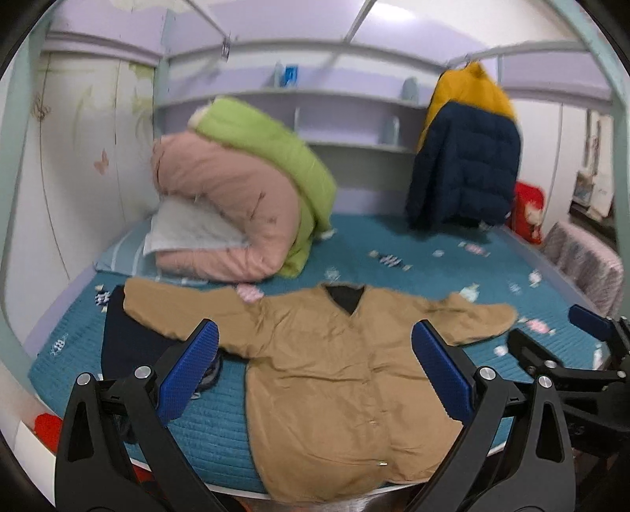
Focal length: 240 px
**Work out whether the spot at pixel column 319, row 214 or the spot at pixel column 290, row 444 is the more distant one.**
spot at pixel column 319, row 214

**Work out whether the spot at pixel column 280, row 331 or the spot at pixel column 369, row 315 is the more distant one.**
spot at pixel column 369, row 315

**Work out whether the spot at pixel column 396, row 129 or the spot at pixel column 251, row 185 is the more distant one.**
spot at pixel column 396, row 129

**Guess how far the spot at pixel column 413, row 242 is from the lens. Use centimeters. Round it. Leave out the unit.**
104

